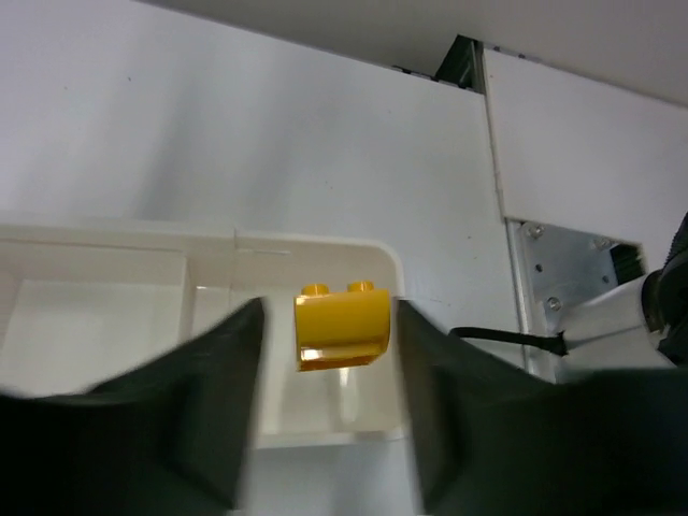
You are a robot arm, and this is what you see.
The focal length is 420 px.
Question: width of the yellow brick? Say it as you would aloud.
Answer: One inch.

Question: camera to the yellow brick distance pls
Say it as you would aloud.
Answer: Five inches.

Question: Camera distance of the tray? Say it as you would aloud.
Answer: Eight inches.

